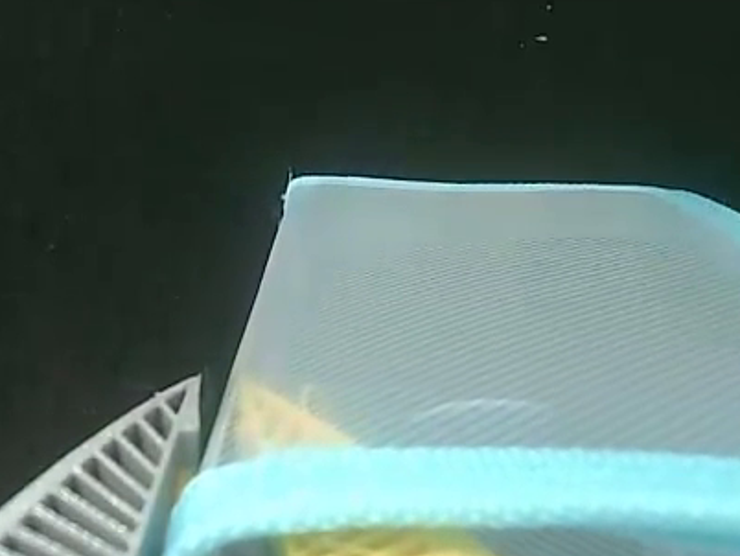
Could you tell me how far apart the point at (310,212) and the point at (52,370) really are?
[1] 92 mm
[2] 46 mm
[1] 92 mm
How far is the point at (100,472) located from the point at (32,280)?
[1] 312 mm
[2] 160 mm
[2] 160 mm
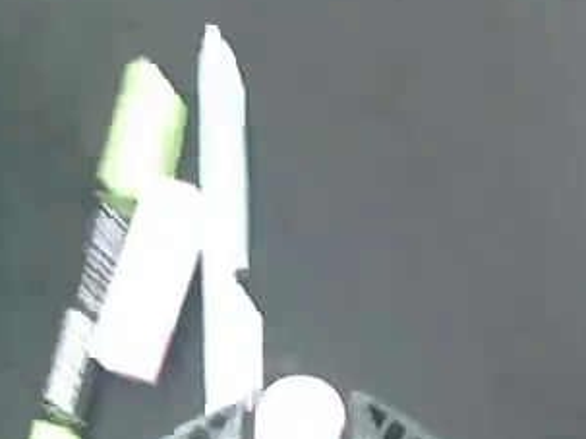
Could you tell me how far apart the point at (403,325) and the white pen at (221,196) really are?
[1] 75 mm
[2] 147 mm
[1] 75 mm
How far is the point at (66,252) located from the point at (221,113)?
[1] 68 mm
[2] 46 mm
[1] 68 mm
